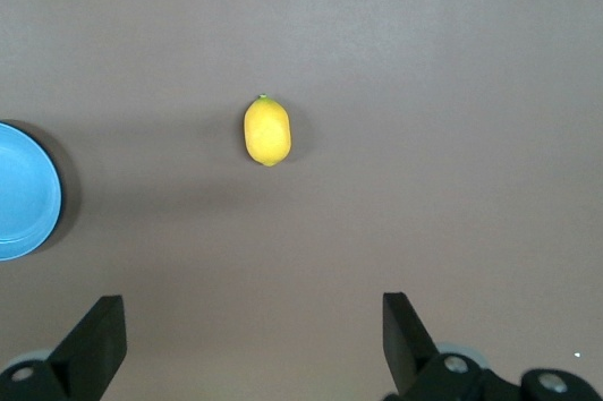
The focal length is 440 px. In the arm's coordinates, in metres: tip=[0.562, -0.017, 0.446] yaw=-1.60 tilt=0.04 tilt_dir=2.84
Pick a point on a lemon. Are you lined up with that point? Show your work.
Lemon: at (266, 129)
Spot straight below the gripper: (275, 140)
Error right in the picture ≈ -0.010 m
Error up in the picture ≈ 0.013 m
Picture right, in the arm's axes = (cos(yaw), sin(yaw)) = (cos(-1.60), sin(-1.60)) = (-0.029, -1.000)
Picture up, in the arm's axes = (-sin(yaw), cos(yaw)) = (1.000, -0.029)
Move = error right · picture right + error up · picture up = -0.010 · (-0.029, -1.000) + 0.013 · (1.000, -0.029) = (0.013, 0.010) m
Target = tip + move = (0.562, -0.017) + (0.013, 0.010) = (0.575, -0.007) m
Length of the move = √(0.013² + 0.010²) = 0.016 m
Lined up (within 0.02 m)? 0.016 < 0.02, so yes
